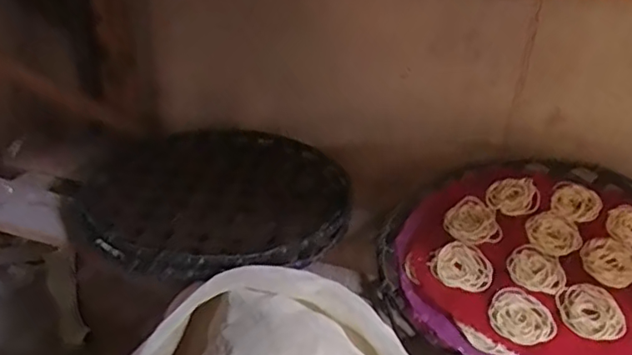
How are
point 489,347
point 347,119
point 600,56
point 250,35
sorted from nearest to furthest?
point 489,347
point 600,56
point 347,119
point 250,35

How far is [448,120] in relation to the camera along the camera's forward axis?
3.339ft

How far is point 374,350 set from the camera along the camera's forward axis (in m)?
0.578

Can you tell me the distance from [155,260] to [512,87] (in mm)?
648

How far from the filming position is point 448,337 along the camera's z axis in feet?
1.983

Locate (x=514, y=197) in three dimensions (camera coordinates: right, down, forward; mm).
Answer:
(269, 28, 776)

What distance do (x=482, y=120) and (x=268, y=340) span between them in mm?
627

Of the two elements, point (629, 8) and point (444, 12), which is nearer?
point (629, 8)

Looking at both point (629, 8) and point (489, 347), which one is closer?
point (489, 347)

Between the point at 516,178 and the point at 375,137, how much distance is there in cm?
33.2

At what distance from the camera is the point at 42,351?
1049mm

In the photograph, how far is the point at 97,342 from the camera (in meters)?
1.072

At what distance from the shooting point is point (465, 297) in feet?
2.117

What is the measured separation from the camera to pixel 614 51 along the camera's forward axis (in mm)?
859

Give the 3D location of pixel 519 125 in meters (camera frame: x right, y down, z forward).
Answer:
(0.345, -0.089, 0.973)

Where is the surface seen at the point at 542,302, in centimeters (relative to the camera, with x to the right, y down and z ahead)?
(25.2, 14.0, 63.9)

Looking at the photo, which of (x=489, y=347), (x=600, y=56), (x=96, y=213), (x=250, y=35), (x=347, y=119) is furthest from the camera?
(x=250, y=35)

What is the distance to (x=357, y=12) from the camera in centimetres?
99.0

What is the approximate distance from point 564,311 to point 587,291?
4.4 centimetres

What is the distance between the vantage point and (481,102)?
3.229ft

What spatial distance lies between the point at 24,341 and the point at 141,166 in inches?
20.36

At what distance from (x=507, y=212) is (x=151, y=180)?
1.592 feet

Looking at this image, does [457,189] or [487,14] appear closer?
[457,189]
